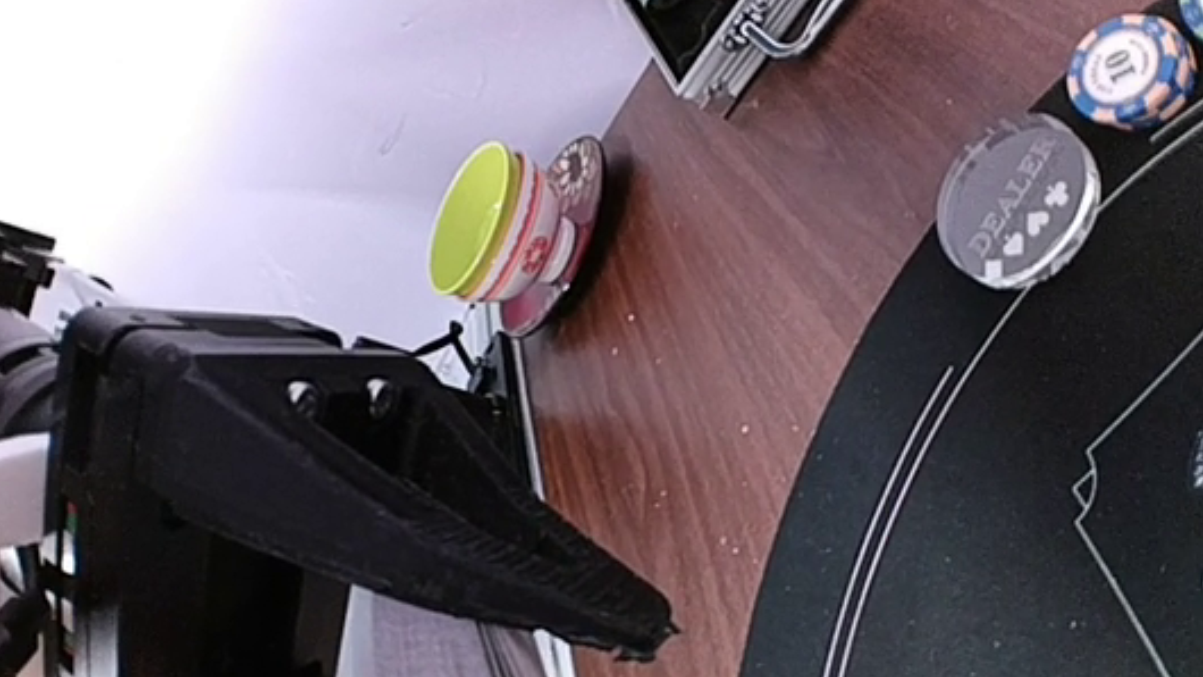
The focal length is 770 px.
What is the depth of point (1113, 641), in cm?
16.5
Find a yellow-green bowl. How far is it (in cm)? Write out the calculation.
Location: (477, 185)
Opposite edges: (448, 294), (498, 143)
Size in the image = √((498 − 448)² + (294 − 143)²) = 159 px
Actual size ≈ 11.1 cm
Depth = focal length × actual size / size in the image = 770 × 11.1 / 159 = 53.8 cm
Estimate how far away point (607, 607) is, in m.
0.11
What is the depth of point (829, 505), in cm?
27.0
